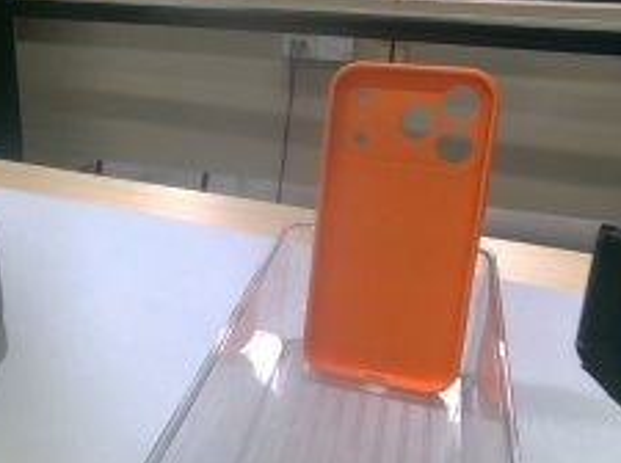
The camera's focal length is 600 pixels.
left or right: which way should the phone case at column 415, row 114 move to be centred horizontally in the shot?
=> left
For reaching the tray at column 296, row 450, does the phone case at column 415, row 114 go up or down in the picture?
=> down
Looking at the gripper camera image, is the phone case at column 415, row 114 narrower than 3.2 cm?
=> No
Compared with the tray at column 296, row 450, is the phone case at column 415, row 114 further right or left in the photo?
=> right
